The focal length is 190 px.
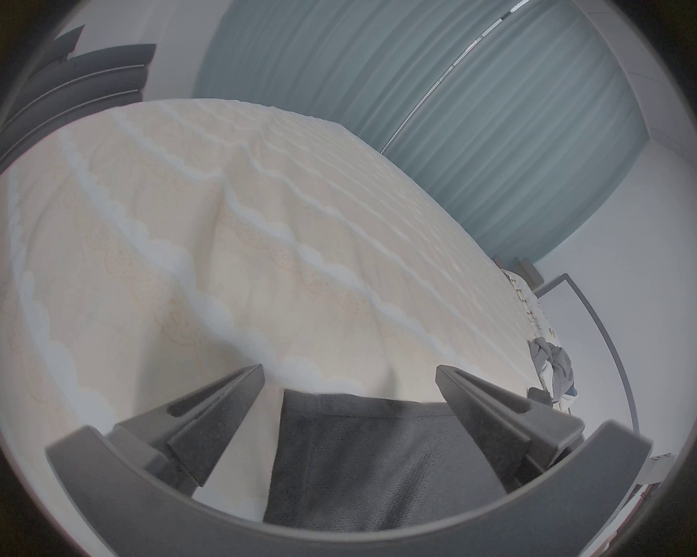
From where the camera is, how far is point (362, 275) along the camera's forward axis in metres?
0.16

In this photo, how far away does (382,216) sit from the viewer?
0.28 m

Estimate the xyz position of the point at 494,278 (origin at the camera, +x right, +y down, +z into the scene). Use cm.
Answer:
(64.2, 0.0, 69.4)

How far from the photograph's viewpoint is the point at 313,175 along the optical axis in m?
0.24

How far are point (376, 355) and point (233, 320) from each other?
91 mm

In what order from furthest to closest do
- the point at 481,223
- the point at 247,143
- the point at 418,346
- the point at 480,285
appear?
1. the point at 481,223
2. the point at 480,285
3. the point at 247,143
4. the point at 418,346

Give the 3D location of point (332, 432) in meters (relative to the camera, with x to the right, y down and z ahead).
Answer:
(-0.007, 0.070, 0.071)

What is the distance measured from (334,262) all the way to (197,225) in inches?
4.05

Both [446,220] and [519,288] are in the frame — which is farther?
[519,288]

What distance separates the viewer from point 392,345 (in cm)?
13.5

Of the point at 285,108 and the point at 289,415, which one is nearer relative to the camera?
the point at 289,415

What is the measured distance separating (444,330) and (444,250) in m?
0.26

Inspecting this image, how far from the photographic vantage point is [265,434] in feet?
0.20

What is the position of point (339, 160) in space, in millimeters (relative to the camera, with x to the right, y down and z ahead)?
(-18, -246, 355)

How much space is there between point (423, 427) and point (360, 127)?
138.6 centimetres

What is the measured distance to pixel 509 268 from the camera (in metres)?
1.42

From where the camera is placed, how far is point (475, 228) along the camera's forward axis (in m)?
1.27

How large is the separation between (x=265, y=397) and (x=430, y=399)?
121 mm

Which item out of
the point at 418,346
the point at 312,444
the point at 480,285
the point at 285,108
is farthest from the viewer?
the point at 285,108

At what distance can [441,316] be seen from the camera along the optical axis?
0.20 m

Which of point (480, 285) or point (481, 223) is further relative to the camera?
point (481, 223)

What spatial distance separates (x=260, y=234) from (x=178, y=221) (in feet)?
0.19

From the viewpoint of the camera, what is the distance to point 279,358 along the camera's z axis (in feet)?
0.28
